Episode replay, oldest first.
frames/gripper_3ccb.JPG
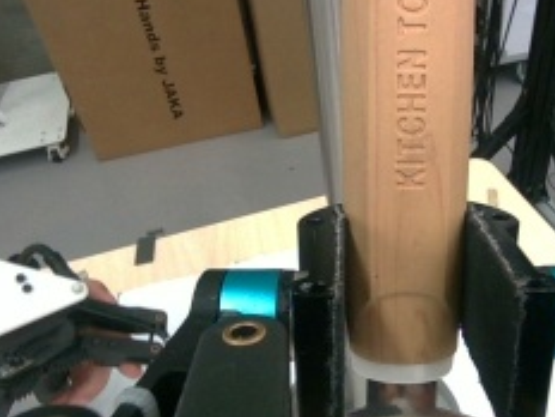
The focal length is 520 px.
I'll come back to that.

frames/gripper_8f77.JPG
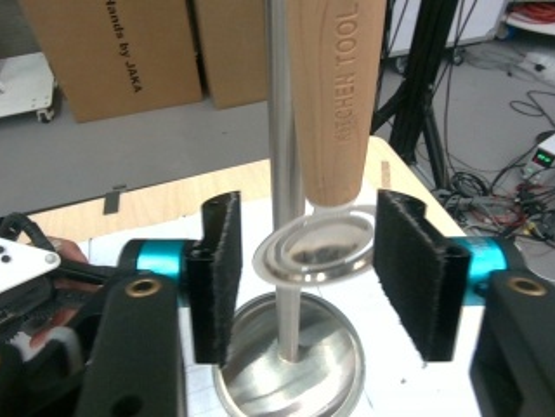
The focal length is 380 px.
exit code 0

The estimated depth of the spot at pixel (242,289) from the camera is 43cm.
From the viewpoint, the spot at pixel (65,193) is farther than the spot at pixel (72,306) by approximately 122cm.
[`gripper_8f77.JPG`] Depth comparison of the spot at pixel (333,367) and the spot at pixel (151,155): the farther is the spot at pixel (151,155).
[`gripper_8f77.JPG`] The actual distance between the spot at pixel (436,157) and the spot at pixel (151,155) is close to 116cm.
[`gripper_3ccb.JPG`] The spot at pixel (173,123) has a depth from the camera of 201cm.
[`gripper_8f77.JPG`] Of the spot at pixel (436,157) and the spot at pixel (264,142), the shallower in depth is the spot at pixel (436,157).
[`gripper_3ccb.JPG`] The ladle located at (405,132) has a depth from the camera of 9cm.
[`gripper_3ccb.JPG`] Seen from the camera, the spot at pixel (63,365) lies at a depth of 34cm.
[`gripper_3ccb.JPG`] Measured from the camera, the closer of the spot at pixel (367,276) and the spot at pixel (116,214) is the spot at pixel (367,276).
